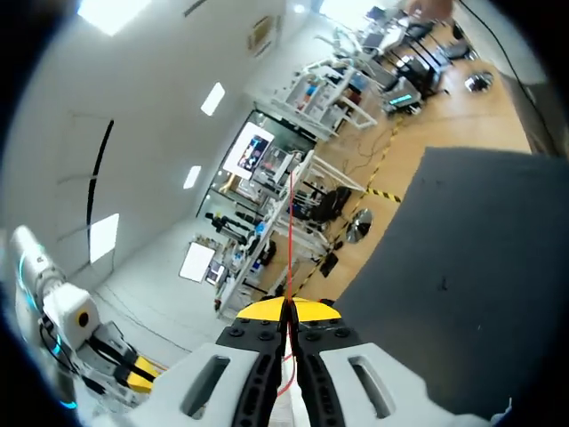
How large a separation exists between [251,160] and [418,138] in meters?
1.818

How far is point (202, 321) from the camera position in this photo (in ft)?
8.154

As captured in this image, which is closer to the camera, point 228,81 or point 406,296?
point 406,296

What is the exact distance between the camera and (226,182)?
5477 mm

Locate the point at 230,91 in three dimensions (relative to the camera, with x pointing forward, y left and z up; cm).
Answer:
(324.0, 126.5, 273.6)

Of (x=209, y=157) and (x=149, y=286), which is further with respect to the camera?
(x=209, y=157)

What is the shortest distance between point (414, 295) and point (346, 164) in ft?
9.205

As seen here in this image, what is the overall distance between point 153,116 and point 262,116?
415.8 centimetres

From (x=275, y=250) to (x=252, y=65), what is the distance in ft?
14.015

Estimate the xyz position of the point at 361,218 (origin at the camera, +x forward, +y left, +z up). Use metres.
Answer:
(1.755, -0.711, -0.006)

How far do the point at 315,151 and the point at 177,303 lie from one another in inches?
196.74

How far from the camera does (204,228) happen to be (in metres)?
5.554

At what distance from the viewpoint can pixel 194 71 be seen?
177.1cm

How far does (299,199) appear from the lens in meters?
2.939

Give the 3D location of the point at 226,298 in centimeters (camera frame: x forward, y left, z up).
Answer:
(197.9, 74.2, -95.0)

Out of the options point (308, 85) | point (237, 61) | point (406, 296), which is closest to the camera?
point (406, 296)

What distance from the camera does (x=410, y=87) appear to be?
4.487 feet

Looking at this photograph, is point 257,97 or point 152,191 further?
point 257,97

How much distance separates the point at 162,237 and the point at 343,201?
13.605ft

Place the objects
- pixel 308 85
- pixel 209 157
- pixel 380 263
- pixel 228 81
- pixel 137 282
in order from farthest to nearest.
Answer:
pixel 209 157 → pixel 308 85 → pixel 228 81 → pixel 137 282 → pixel 380 263

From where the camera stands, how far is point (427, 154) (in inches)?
13.14

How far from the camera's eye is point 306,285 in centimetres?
212.3

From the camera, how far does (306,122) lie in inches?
166.28
